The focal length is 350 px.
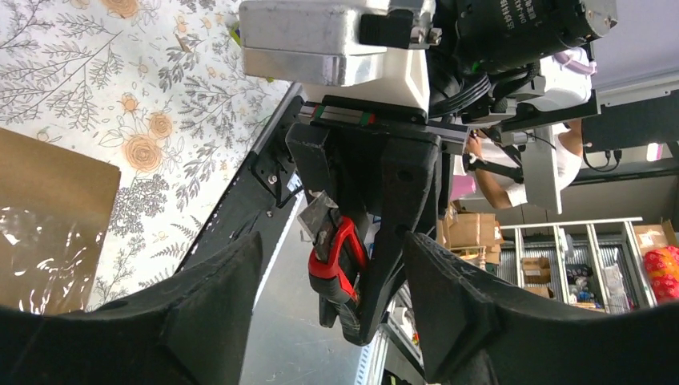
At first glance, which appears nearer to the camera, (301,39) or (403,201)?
(301,39)

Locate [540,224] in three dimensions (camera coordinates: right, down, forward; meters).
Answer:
(2.295, 0.331, 3.928)

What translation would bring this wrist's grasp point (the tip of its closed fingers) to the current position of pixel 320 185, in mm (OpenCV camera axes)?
(-8, -24, 25)

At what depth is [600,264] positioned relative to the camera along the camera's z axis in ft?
11.612

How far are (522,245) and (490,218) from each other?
33.90 inches

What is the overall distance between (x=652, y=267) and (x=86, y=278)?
14.162ft

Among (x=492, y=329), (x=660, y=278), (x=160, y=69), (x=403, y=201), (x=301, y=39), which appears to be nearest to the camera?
(x=492, y=329)

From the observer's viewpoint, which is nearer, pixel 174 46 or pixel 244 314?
pixel 244 314

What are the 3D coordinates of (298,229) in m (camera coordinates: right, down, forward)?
(-0.073, 0.057, 0.591)

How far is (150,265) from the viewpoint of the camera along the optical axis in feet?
1.202

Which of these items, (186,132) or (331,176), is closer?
(331,176)

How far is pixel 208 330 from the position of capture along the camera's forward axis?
0.080 metres

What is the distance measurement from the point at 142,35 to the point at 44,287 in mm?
333

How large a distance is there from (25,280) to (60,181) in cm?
4.9

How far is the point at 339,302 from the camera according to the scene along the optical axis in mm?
171

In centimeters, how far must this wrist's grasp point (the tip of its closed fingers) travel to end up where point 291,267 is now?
43.2

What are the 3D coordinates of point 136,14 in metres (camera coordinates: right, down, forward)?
(-0.232, -0.206, 0.387)

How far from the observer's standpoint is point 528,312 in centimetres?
6.1

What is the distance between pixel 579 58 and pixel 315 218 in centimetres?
37.4

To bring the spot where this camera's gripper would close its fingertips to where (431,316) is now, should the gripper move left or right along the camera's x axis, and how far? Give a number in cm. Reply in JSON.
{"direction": "right", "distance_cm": 2.9}

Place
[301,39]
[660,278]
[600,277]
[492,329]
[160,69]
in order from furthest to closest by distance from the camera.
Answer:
[600,277] > [660,278] > [160,69] > [301,39] > [492,329]

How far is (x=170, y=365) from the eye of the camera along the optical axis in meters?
0.063

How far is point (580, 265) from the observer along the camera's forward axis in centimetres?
362.7

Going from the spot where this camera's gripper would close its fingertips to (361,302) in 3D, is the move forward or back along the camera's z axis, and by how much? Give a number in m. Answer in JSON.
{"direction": "forward", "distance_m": 0.039}

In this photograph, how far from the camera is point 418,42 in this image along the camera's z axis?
0.107 metres

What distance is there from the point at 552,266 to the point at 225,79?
13.736 feet

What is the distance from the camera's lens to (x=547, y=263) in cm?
376.4
